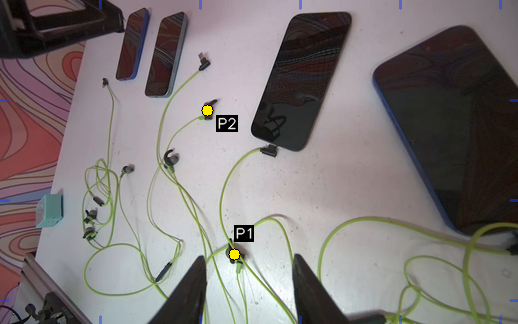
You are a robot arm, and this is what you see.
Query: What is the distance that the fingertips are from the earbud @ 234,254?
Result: Distance from the claw tips to the earbud @ 234,254 is estimated at 13.1 centimetres.
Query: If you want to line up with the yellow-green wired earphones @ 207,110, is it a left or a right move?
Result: With respect to the fingers, the yellow-green wired earphones @ 207,110 is located on the left.
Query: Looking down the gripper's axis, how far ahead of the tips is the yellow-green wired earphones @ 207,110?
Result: The along-axis distance from the fingertips to the yellow-green wired earphones @ 207,110 works out to 20.7 centimetres.
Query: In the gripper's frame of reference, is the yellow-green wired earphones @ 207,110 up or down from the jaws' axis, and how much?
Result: The gripper's vertical error to the yellow-green wired earphones @ 207,110, expressed in its own frame, is 3.2 centimetres up.
